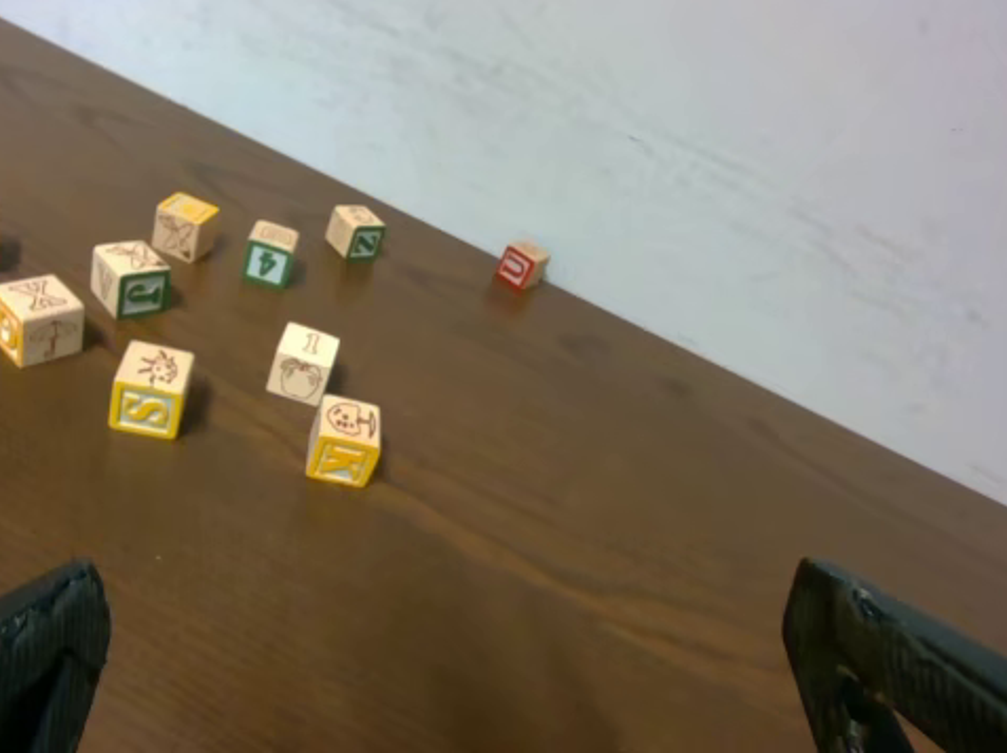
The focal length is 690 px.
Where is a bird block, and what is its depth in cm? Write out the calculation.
Pixel: (34, 306)
Endpoints: (29, 278), (44, 361)
Size in the image = √((44 − 29)² + (361 − 278)²) = 84 px
True size ≈ 4.0 cm
Depth = focal length × true size / size in the image = 690 × 4.0 / 84 = 32.9 cm
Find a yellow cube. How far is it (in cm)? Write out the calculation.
Pixel: (345, 435)
Endpoints: (337, 481), (353, 402)
Size in the image = √((353 − 337)² + (481 − 402)²) = 81 px
True size ≈ 3.9 cm
Depth = focal length × true size / size in the image = 690 × 3.9 / 81 = 33.2 cm
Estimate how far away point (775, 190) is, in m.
0.526
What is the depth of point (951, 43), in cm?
45.4
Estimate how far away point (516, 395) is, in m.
0.455
